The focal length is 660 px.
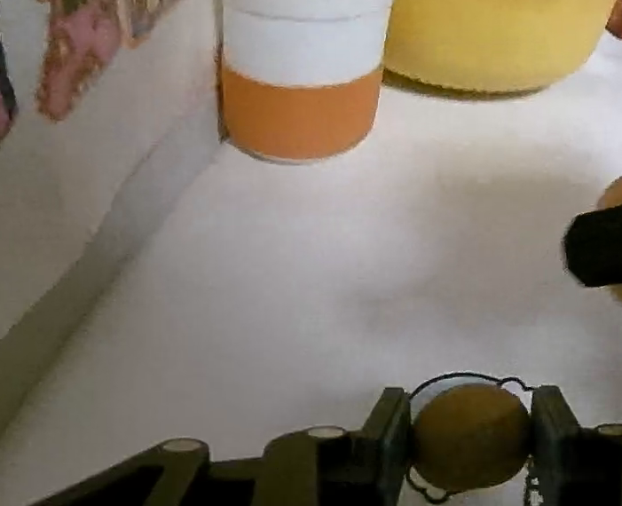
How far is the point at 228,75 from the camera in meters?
0.30

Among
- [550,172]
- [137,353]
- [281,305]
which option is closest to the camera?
[137,353]

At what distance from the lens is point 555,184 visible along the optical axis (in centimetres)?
30.8

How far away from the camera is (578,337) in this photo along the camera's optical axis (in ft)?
0.74

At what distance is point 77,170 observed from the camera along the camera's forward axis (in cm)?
19.8

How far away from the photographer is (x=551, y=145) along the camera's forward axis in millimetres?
338

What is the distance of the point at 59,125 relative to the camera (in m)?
0.18

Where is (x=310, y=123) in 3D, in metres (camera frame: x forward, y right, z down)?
(0.298, -0.001, -0.059)

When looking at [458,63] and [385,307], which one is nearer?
[385,307]

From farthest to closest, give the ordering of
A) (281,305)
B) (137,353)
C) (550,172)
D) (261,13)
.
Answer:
(550,172), (261,13), (281,305), (137,353)

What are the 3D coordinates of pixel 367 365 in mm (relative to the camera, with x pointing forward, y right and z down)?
(219, 18, 38)

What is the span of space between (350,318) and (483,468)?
116 mm

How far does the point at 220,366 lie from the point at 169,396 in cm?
2.1

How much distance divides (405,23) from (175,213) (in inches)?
6.31

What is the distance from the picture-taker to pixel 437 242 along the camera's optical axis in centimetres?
27.1

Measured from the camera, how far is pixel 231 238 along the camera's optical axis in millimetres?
269

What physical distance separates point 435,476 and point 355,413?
7.5cm

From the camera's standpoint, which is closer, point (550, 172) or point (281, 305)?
point (281, 305)

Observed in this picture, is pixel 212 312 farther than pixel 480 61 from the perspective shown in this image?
No

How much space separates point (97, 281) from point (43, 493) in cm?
8.7

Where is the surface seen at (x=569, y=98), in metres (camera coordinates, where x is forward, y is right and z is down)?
(0.383, 0.160, -0.098)

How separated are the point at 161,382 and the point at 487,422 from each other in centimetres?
12.1

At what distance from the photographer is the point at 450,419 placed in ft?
0.42
